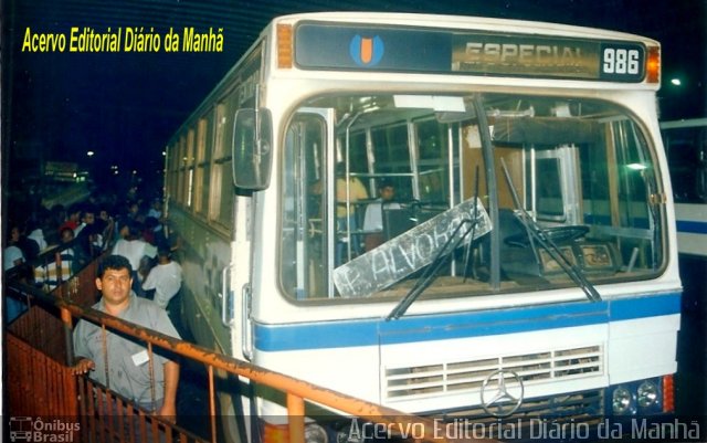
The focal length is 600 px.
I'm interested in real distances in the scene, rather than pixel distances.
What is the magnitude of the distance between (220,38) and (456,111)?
772cm

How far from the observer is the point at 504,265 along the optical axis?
3646 millimetres

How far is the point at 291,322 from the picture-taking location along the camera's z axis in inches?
117

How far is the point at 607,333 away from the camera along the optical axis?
3.40 m

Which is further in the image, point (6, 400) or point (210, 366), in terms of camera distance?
point (6, 400)

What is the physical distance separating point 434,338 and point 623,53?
6.66 ft

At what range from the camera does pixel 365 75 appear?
3.08m

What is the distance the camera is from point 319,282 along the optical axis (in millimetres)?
3316

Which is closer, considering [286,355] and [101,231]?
[286,355]

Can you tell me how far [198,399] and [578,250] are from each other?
4.39m

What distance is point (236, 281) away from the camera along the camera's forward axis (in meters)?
3.50

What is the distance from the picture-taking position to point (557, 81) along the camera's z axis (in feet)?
11.1

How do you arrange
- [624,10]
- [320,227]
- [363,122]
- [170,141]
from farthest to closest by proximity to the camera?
[170,141] > [624,10] > [363,122] > [320,227]

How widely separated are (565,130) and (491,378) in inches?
63.0

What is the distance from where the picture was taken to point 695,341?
7078 millimetres

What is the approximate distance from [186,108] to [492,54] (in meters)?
17.2

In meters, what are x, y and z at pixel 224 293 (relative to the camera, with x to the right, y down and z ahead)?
(-0.80, 0.44, 3.69)

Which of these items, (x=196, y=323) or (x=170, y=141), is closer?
(x=196, y=323)

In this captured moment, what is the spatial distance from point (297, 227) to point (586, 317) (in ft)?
5.55

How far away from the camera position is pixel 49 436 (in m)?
3.64

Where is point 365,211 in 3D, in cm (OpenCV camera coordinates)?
(9, -8, 477)

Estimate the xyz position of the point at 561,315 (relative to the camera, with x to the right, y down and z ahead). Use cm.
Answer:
(116, 52, 332)

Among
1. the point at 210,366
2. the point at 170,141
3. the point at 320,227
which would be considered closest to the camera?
the point at 210,366
